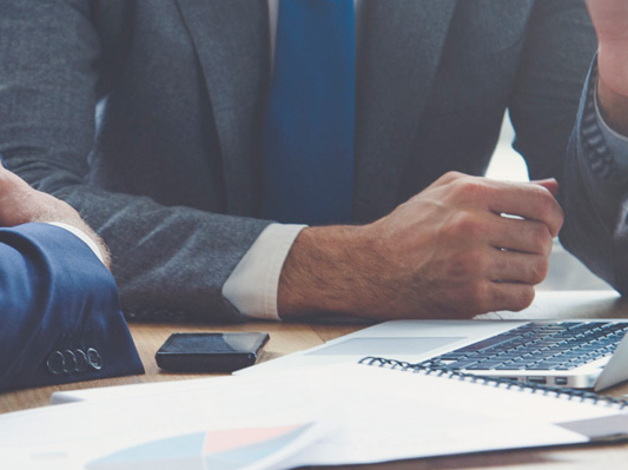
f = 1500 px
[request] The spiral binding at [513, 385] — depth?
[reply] 97 cm
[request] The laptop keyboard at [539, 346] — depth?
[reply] 116 cm
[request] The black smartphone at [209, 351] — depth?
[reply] 114 cm
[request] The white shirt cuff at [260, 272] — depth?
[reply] 137 cm
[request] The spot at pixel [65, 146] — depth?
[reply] 168 cm
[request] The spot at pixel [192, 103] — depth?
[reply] 178 cm
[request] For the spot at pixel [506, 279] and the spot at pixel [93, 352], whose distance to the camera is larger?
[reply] The spot at pixel [506, 279]
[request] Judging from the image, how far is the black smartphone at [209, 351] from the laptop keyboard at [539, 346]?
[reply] 25 cm
